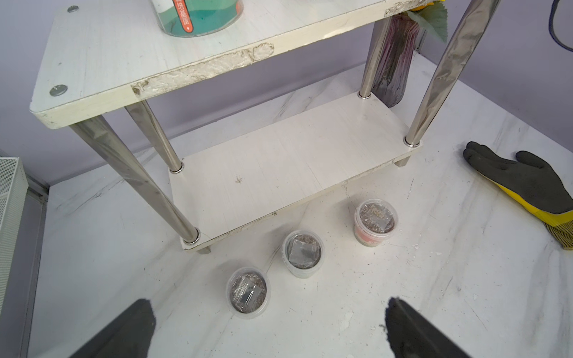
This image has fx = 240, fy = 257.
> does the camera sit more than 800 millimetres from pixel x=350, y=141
Nope
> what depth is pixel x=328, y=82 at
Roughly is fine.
730 millimetres
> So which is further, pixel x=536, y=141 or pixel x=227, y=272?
Pixel x=536, y=141
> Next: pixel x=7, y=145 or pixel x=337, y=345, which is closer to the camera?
Pixel x=337, y=345
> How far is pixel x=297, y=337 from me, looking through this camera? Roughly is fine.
377 millimetres
